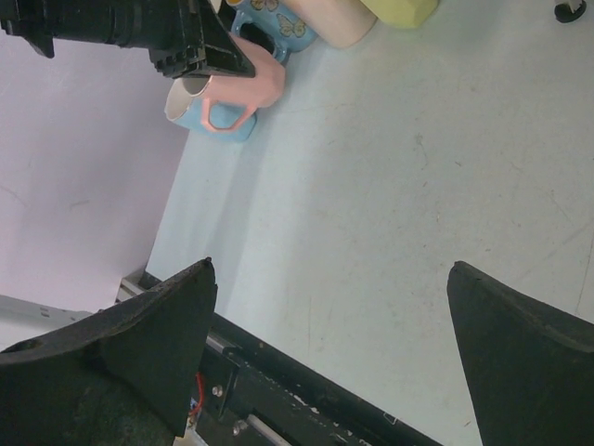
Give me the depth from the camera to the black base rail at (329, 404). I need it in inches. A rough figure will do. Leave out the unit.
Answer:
16
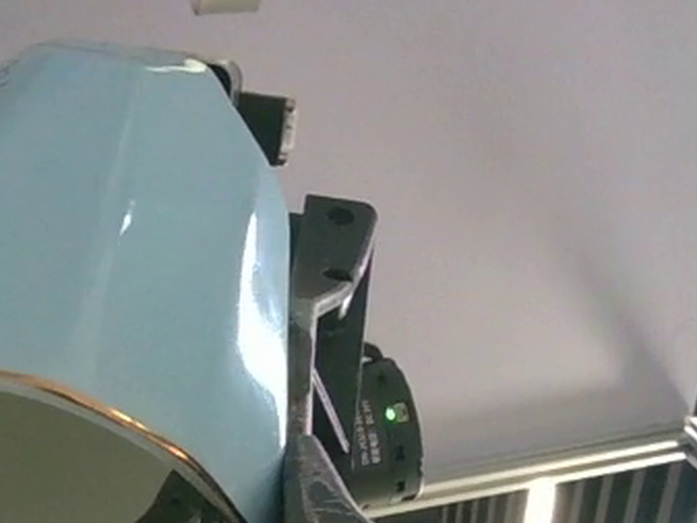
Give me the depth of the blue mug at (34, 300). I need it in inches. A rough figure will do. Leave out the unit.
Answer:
4
